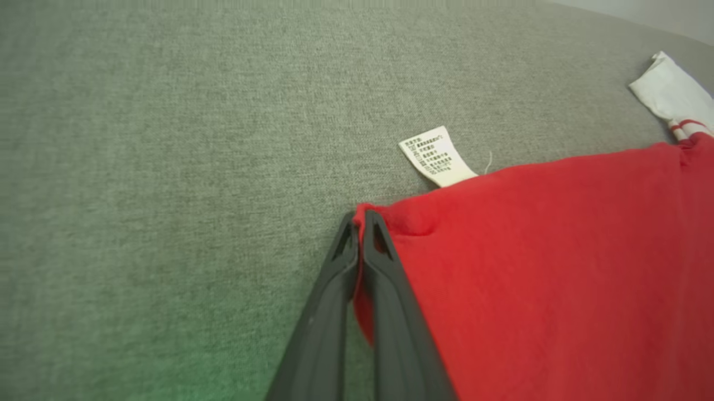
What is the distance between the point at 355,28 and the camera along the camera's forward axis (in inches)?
5.69

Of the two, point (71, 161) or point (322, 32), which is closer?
point (71, 161)

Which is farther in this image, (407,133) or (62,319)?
(407,133)

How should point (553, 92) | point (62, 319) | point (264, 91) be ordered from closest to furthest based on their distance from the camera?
1. point (62, 319)
2. point (264, 91)
3. point (553, 92)

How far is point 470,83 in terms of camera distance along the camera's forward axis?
150mm

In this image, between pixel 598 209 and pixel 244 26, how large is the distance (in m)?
0.197

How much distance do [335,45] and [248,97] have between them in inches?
2.26

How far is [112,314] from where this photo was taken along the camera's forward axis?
6.9 centimetres

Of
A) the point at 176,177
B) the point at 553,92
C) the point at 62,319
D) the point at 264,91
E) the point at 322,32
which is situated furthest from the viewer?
the point at 553,92

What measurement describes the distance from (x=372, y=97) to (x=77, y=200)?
114 mm

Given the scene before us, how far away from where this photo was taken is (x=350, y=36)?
0.459ft

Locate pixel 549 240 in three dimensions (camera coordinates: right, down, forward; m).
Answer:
(0.085, 0.010, 0.120)

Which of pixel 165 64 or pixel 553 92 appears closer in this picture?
pixel 165 64

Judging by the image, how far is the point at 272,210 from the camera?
90mm

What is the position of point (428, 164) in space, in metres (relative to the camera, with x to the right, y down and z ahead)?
(0.031, -0.023, 0.119)

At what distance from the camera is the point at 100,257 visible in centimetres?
7.4

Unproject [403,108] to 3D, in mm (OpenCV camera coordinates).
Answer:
(21, -51, 127)

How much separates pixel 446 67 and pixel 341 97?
2.85 inches

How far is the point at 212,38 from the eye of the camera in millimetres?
117

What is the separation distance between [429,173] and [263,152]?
0.068 meters

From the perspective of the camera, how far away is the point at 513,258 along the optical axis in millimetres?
112

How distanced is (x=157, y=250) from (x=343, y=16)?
148 mm

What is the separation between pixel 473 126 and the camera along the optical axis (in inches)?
5.42
